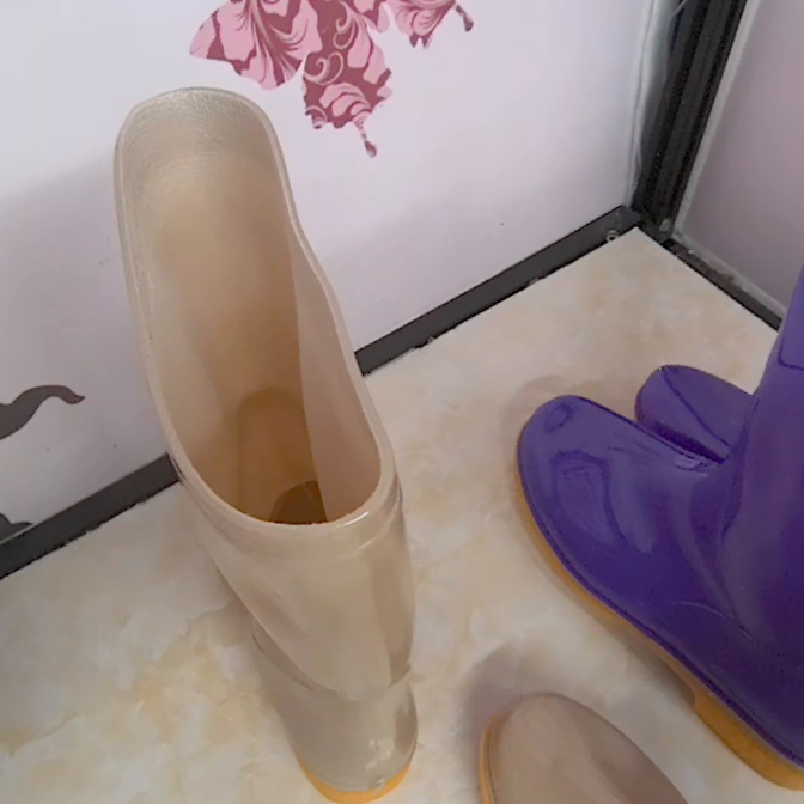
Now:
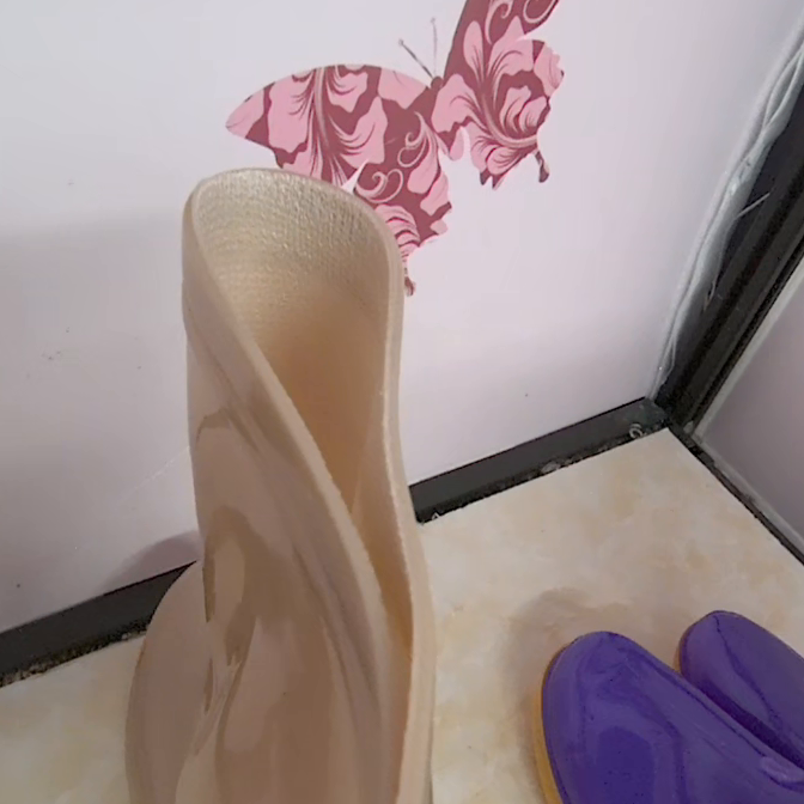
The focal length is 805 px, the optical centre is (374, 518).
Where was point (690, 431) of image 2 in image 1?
[667, 227]
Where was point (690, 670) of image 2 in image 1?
[643, 415]
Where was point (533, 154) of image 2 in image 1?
[453, 9]
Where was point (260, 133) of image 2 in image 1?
[217, 51]
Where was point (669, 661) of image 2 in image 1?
[623, 410]
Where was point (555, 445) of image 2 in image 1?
[539, 262]
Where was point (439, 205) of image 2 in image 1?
[380, 73]
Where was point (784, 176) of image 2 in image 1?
out of view
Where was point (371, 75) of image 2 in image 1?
out of view
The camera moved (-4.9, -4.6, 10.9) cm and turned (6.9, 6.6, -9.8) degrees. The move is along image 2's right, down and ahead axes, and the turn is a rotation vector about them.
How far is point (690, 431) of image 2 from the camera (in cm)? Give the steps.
Same point in image 1: (667, 227)
Lens distortion: small, but non-square pixels can throw off triangulation
Depth by eye ≈ 63.6 cm
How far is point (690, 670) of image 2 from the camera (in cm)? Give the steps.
Same point in image 1: (643, 415)
Lens distortion: small, but non-square pixels can throw off triangulation
Depth by eye ≈ 41.2 cm
